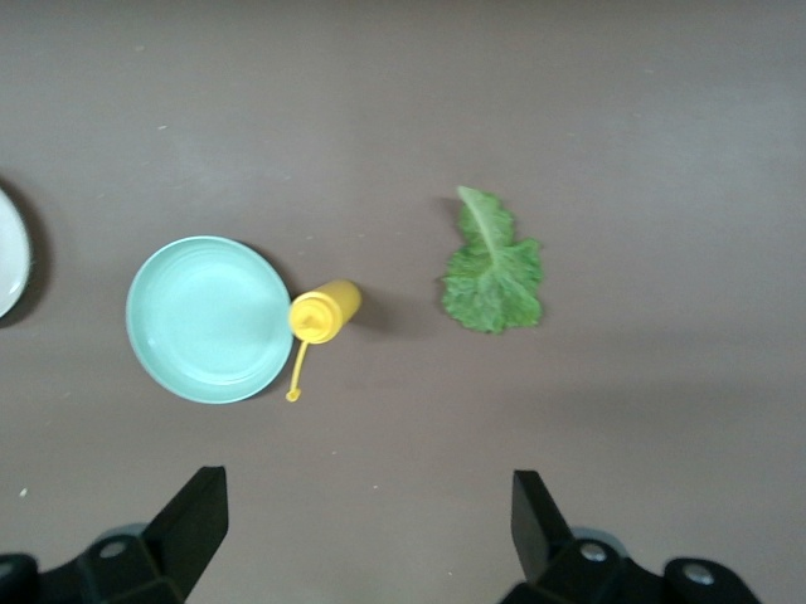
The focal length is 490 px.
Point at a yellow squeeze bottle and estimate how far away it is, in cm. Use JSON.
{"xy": [320, 311], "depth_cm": 42.4}
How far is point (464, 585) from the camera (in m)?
0.624
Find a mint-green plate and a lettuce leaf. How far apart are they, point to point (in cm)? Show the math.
Mint-green plate: pixel (208, 305), depth ≈ 58.0 cm
Lettuce leaf: pixel (494, 276), depth ≈ 54.0 cm
Gap across the image ≈ 33.5 cm
Depth gap = 58.0 - 54.0 = 4.0 cm
Total distance = √(gap across the image² + depth gap²) = √(33.5² + 4.0²) = 33.7 cm
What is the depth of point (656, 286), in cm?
55.1
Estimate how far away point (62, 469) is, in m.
0.633
